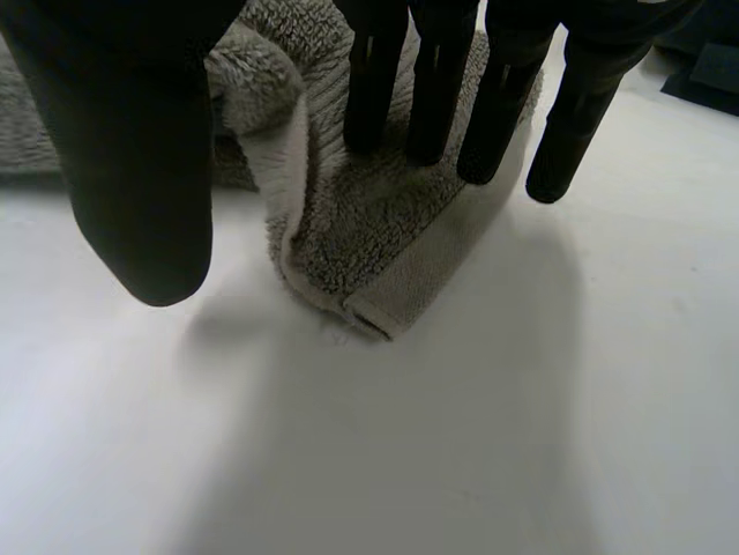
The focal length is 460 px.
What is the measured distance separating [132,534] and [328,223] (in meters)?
0.093

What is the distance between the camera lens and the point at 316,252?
0.453 feet

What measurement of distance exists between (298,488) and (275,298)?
0.193ft

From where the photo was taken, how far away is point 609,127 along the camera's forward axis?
0.257 meters

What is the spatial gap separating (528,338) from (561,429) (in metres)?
0.030

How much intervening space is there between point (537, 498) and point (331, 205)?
0.098 meters

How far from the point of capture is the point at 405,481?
10.4cm

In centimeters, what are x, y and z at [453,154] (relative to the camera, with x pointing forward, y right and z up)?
(16.8, 3.2, 4.4)

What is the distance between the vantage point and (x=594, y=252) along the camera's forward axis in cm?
17.1

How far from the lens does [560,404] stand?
122 millimetres

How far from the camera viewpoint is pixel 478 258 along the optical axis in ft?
0.540

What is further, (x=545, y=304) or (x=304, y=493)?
(x=545, y=304)

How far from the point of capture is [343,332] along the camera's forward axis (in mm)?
135

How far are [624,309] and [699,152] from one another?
0.150 m

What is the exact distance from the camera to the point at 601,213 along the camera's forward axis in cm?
19.2

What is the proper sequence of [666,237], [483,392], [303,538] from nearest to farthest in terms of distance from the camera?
[303,538] < [483,392] < [666,237]

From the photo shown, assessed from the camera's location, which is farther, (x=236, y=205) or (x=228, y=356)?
(x=236, y=205)

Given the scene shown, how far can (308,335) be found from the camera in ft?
0.437

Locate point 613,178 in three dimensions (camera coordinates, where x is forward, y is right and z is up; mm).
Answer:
(215, 118, 45)

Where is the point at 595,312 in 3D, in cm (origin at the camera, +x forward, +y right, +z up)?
(14.8, 7.5, -1.3)

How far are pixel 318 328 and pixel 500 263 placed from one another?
0.234 ft

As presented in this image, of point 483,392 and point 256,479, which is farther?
point 483,392

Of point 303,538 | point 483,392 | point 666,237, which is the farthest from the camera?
point 666,237
